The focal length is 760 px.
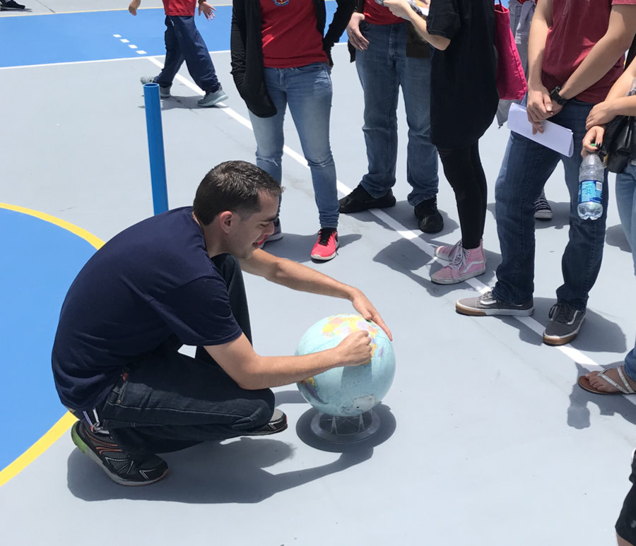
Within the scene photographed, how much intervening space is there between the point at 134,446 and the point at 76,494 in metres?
0.35

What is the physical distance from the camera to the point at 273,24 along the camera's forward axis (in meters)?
5.34

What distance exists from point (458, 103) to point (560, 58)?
0.80 metres

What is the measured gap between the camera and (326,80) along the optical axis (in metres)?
5.47

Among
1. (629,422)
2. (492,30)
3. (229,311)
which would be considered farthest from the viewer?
(492,30)

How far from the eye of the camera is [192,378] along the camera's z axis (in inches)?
138

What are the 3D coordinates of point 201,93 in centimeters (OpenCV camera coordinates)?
(-153, -235, 995)

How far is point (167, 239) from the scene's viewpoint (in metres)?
3.31

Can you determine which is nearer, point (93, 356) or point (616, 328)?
point (93, 356)

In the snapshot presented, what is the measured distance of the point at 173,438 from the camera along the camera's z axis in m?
3.58

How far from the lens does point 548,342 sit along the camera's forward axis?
4.57 meters

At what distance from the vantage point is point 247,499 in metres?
3.51

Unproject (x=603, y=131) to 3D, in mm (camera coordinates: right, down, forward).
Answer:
(1392, -692, 3701)

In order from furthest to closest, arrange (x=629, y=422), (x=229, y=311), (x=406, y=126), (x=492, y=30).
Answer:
(x=406, y=126)
(x=492, y=30)
(x=629, y=422)
(x=229, y=311)

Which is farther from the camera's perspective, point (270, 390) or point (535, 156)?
point (535, 156)

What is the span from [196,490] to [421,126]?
340 cm

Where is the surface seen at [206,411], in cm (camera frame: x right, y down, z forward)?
(-51, 63, 346)

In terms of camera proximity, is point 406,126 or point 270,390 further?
point 406,126

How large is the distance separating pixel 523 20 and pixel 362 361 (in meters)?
3.92

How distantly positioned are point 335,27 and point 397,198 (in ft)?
5.72

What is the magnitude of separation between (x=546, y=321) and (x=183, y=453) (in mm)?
2430

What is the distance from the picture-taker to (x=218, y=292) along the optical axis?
3.22 meters

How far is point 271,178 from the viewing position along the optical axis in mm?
3492
